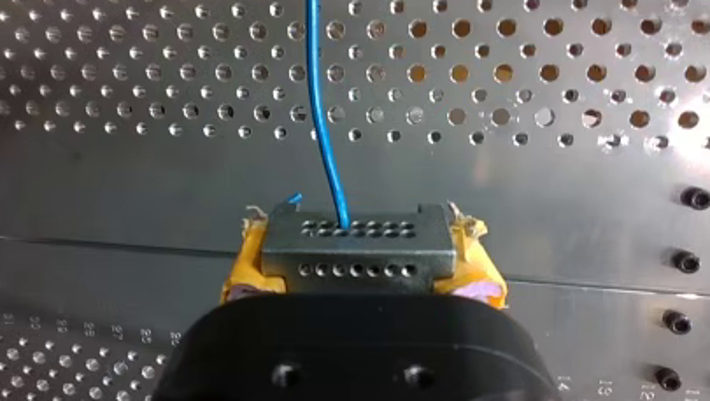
Operator: Please report the distance between the lens and the spot at (651, 351). In cm, please. Leave out the unit.
Robot: 25.5
Operator: Roughly how far is the spot at (651, 351) from the spot at (49, 221) in the actual scene (cm)? Leave out the unit.
Robot: 33.9
Operator: So which is further, the spot at (581, 67) or the spot at (482, 286)?
Robot: spot at (581, 67)
